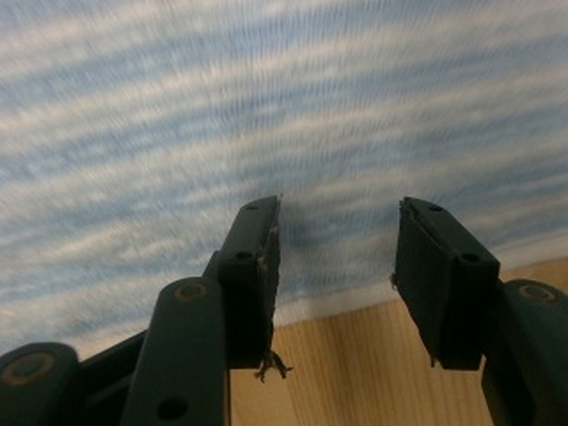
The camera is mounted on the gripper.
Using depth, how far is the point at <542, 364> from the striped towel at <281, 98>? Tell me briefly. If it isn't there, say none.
Roughly 8.7 centimetres.
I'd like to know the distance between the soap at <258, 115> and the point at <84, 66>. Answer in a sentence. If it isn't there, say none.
none
